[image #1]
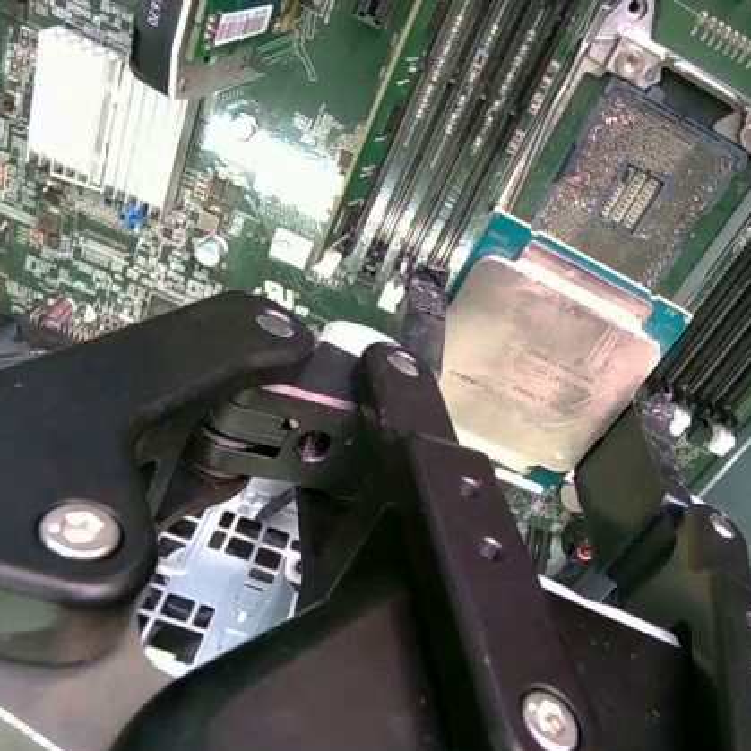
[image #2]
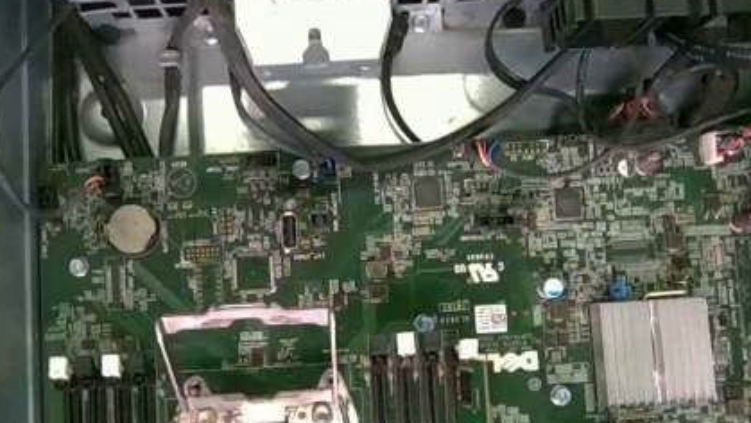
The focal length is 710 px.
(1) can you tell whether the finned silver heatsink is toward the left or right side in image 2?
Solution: Right
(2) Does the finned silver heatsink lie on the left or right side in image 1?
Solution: Left
